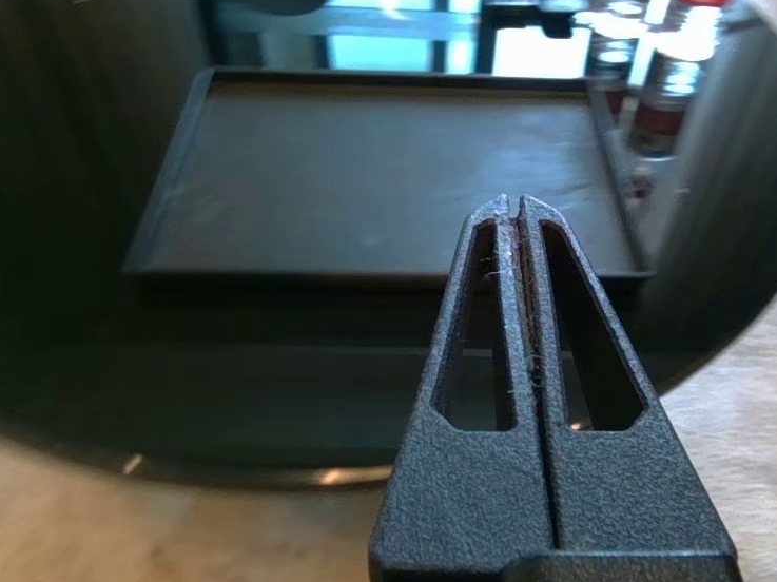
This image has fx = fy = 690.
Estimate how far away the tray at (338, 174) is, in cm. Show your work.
Real size ≈ 37.2 cm
Edge pixels: (160, 171), (616, 181)
Size in pixels = √((616 − 160)² + (181 − 171)²) = 456 px
Depth = focal length × real size / size in pixels = 690 × 37.2 / 456 = 56.3 cm
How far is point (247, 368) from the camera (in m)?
0.436
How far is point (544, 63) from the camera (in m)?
0.705
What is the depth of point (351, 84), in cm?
64.5
